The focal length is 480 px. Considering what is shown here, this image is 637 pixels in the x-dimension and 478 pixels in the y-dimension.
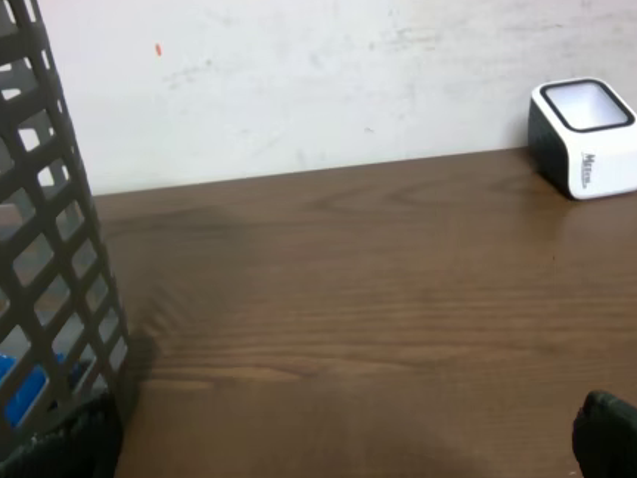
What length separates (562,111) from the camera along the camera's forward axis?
18.70 inches

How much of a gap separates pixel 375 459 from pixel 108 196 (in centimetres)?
51.7

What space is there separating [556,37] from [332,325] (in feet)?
1.390

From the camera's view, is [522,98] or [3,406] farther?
[522,98]

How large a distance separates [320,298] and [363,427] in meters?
0.128

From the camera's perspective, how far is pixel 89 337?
0.893 feet

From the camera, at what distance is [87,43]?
0.557 m

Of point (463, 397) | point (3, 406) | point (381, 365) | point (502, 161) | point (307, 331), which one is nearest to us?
point (3, 406)

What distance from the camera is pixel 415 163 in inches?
23.32

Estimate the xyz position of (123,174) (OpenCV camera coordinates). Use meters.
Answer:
(-0.255, -0.084, 0.640)

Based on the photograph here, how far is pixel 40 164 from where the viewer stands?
23.1cm

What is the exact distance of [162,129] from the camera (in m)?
0.605

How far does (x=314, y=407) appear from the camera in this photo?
0.299m

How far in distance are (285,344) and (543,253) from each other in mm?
229

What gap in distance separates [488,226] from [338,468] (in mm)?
274

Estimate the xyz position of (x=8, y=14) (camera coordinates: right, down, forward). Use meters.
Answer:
(-0.147, -0.106, 0.234)

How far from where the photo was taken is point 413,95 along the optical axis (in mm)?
567

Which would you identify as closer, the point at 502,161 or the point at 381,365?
the point at 381,365

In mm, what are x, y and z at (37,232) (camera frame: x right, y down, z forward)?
(-129, -3, 226)

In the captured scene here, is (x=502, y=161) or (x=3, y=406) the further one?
(x=502, y=161)

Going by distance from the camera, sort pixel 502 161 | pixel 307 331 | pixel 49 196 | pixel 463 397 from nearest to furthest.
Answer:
pixel 49 196 → pixel 463 397 → pixel 307 331 → pixel 502 161

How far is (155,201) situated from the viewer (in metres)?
0.604

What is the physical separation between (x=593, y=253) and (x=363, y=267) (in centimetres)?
19.3
